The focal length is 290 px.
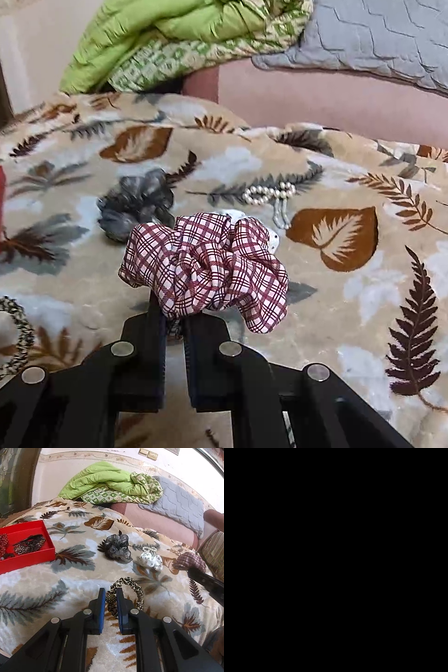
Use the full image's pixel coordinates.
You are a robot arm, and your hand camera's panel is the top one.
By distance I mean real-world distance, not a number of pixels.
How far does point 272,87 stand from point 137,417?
25.08 inches

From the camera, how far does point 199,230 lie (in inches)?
4.79

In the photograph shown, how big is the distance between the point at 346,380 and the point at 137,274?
0.195 m

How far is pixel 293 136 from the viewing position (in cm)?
57.9

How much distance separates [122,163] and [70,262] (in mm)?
247

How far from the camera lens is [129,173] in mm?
449

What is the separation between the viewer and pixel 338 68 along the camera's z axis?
0.553 m

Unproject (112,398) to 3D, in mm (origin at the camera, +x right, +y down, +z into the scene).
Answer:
(-26, 44, 58)

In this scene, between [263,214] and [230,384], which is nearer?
[230,384]

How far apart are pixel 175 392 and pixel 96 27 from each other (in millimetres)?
916

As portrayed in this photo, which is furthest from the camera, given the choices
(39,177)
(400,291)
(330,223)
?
(39,177)

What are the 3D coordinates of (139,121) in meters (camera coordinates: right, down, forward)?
(-0.177, -0.224, 0.575)

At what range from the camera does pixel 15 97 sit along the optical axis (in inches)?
36.47

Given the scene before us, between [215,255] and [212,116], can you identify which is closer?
[215,255]

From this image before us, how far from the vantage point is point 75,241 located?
321 mm

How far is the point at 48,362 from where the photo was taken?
185mm

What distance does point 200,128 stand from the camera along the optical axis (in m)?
0.545
